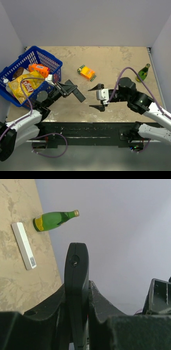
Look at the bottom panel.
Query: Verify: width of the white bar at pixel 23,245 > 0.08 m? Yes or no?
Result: no
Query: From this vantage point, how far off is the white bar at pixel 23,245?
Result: 0.46 m
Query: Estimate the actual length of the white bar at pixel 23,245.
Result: 0.15 m
